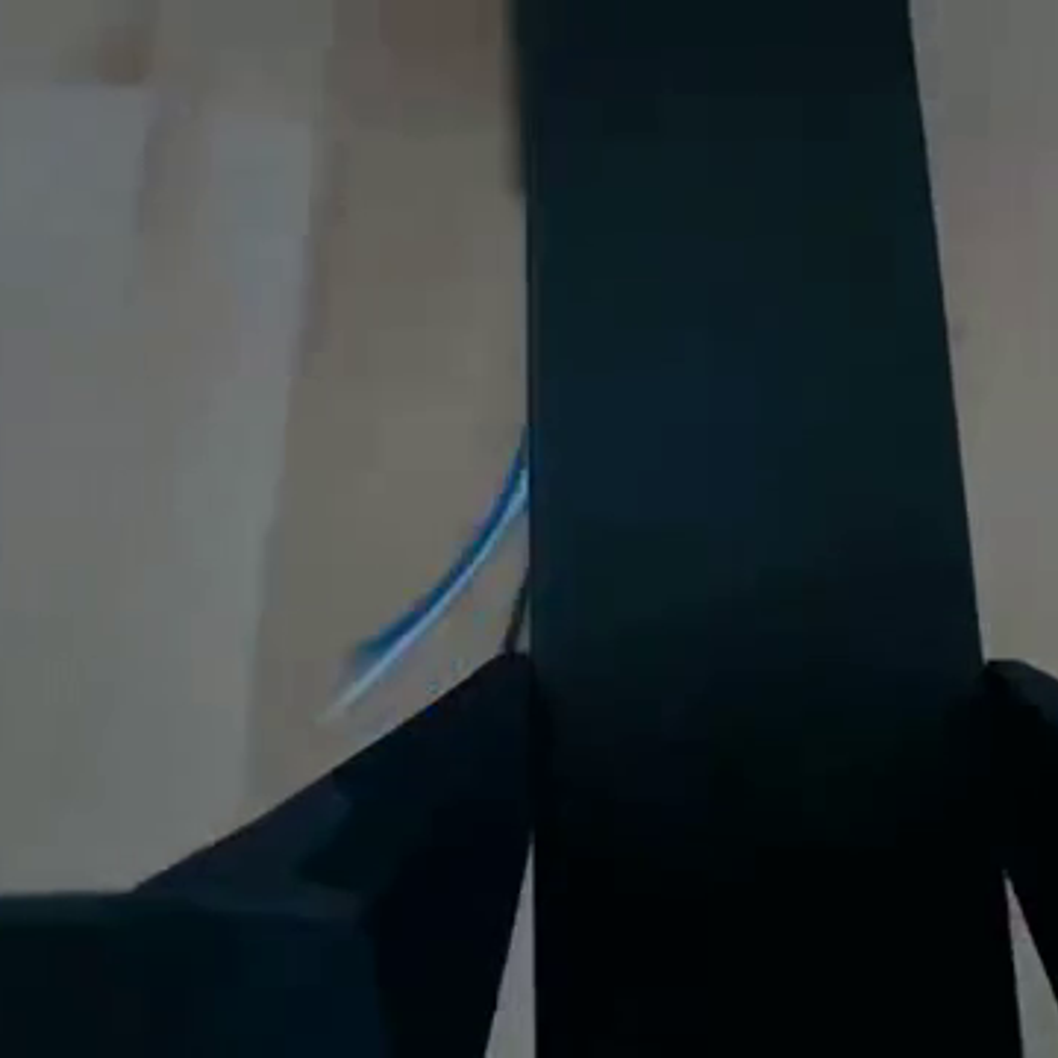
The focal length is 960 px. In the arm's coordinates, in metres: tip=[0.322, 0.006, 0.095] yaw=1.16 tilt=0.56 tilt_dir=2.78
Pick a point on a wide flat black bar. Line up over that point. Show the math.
Wide flat black bar: pixel (733, 442)
Spot straight below the gripper: (753, 694)
Gap right in the picture ≈ -0.003 m
Gap up in the picture ≈ 0.026 m
Picture right, in the arm's axes = (cos(yaw), sin(yaw)) = (cos(1.16), sin(1.16)) = (0.399, 0.917)
Picture up, in the arm's axes = (-sin(yaw), cos(yaw)) = (-0.917, 0.399)
Move = gap right · picture right + gap up · picture up = -0.003 · (0.399, 0.917) + 0.026 · (-0.917, 0.399) = (-0.025, 0.008) m
New position = tip + move = (0.322, 0.006) + (-0.025, 0.008) = (0.297, 0.014) m
Length of the move = √((-0.025)² + 0.008²) = 0.026 m
Lined up before the move (within 0.02 m)? 0.026 ≥ 0.02, so no
